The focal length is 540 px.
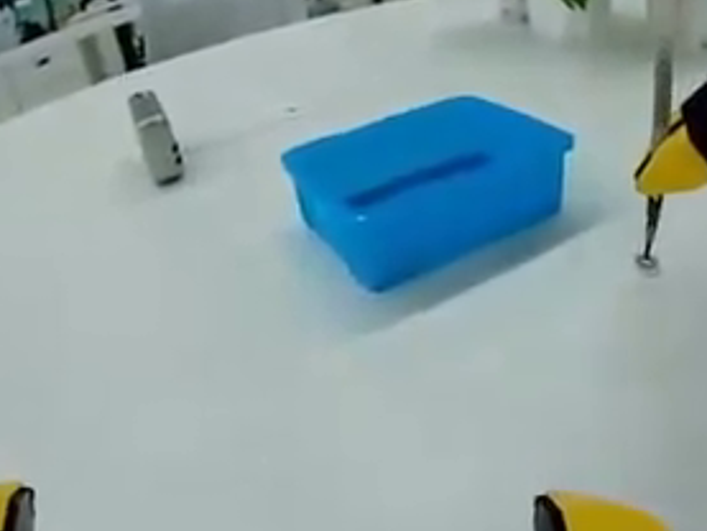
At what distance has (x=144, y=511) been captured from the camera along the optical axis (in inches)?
8.30

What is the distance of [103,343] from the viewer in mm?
311

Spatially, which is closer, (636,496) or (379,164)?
(636,496)

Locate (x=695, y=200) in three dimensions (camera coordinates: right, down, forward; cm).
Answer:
(25.7, -4.4, 34.2)

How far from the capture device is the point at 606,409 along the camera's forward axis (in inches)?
8.80

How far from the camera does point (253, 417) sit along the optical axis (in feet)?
0.828

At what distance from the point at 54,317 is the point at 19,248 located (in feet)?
0.479

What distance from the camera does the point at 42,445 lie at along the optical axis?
0.804 ft

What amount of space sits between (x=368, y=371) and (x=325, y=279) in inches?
3.34

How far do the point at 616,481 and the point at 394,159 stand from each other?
0.283 m

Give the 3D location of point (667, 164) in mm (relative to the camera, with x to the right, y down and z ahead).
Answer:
(161, -48, 237)

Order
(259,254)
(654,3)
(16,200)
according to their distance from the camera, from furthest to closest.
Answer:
1. (654,3)
2. (16,200)
3. (259,254)

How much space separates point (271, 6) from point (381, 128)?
147.3 cm

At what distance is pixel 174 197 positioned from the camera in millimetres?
463

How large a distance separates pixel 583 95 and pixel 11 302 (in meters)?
0.588

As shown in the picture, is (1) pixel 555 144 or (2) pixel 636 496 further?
(1) pixel 555 144

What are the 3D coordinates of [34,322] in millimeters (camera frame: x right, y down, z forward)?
(-227, 45, 337)

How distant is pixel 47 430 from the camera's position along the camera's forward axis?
0.254m

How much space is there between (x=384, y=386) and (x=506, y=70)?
50.9 cm

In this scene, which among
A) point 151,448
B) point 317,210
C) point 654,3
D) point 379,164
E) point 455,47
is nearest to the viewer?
point 151,448

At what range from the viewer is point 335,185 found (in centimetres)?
39.0

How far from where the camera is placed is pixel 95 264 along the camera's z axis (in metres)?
0.392

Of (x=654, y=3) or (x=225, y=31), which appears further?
(x=225, y=31)
